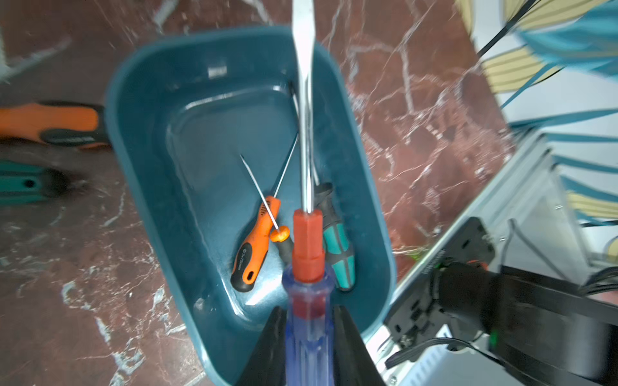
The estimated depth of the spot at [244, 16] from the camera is 22 cm.
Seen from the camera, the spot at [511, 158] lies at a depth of 35 cm.
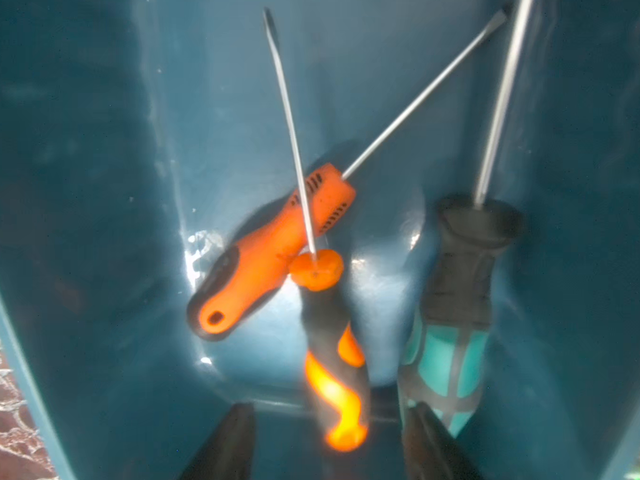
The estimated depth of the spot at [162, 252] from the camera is 14 cm.
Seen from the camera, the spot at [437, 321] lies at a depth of 11 cm.
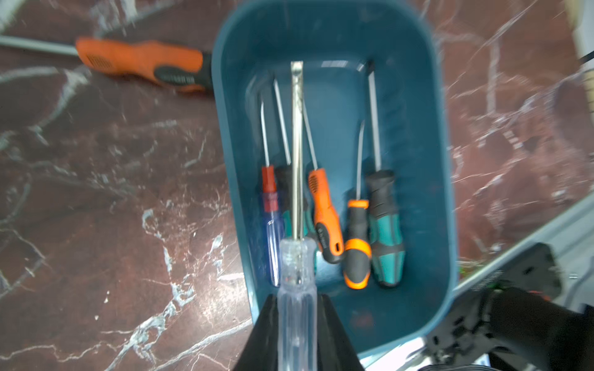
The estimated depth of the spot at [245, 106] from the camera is 18 cm.
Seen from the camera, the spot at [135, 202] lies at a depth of 18 cm.
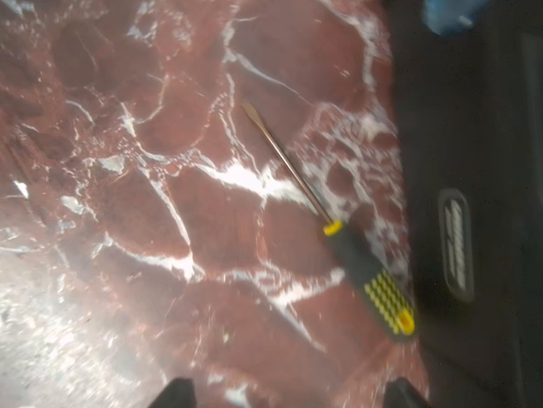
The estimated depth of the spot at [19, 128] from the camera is 18 cm.
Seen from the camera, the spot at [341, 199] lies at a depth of 22 cm.
